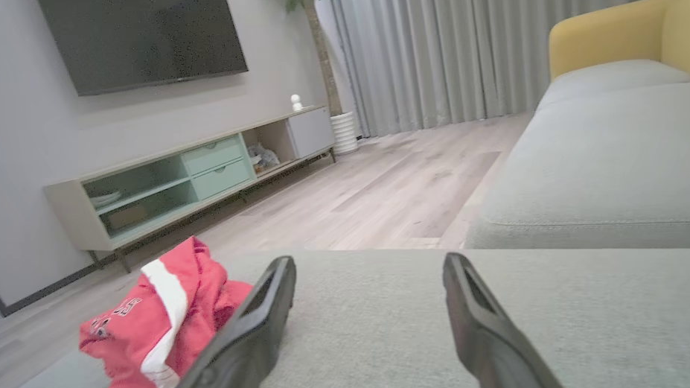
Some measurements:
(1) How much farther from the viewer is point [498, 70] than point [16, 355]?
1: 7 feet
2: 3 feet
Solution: 1
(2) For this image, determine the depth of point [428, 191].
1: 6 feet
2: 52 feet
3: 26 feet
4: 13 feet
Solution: 1
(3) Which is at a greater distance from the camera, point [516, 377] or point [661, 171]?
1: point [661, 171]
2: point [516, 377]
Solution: 1
